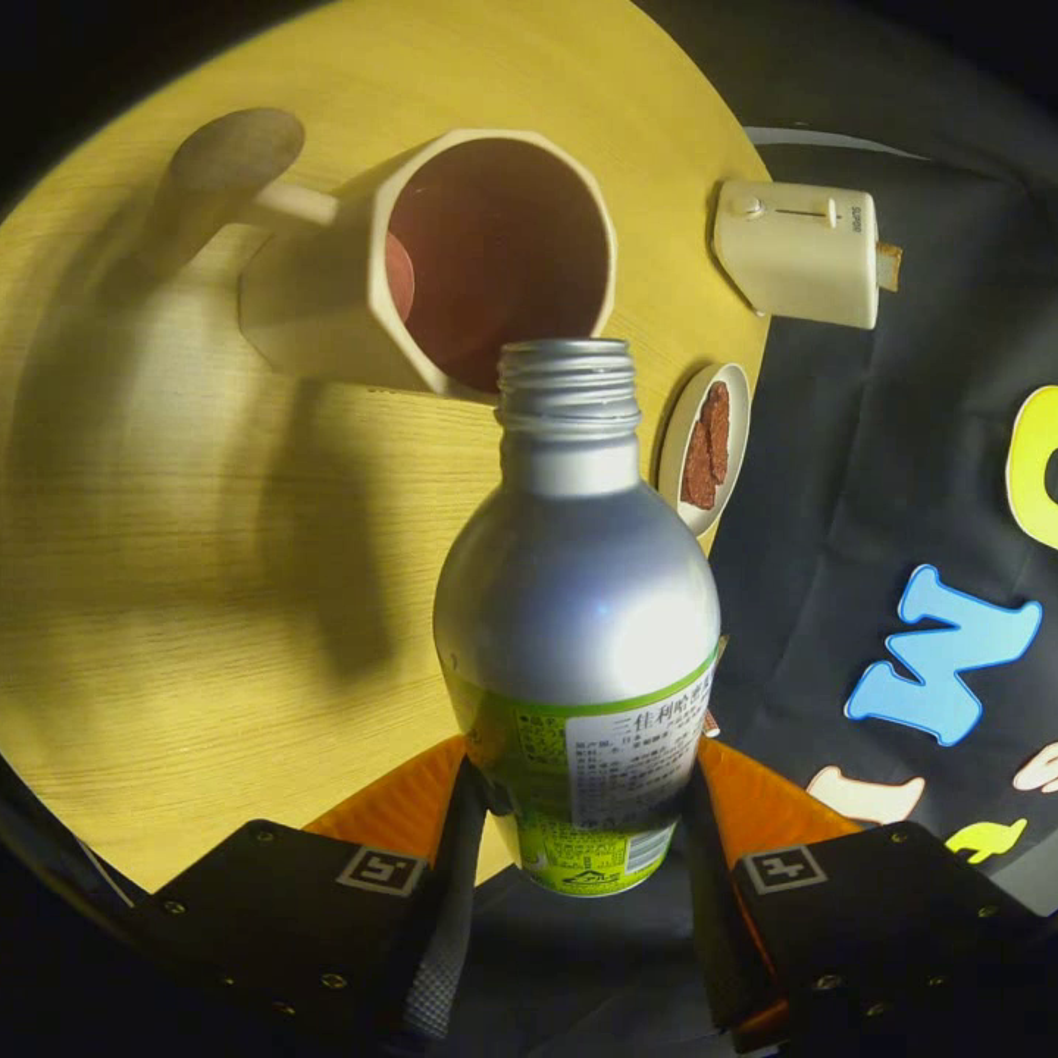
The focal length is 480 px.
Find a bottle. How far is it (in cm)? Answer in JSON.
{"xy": [578, 617], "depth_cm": 8.0}
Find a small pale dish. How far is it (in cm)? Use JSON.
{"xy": [706, 444], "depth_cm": 50.4}
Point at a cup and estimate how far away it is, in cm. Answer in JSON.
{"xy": [438, 265], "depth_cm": 17.8}
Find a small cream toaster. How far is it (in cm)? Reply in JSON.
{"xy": [801, 250], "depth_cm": 33.6}
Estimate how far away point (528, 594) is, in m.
0.081
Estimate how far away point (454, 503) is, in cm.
27.8
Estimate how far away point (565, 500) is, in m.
0.086
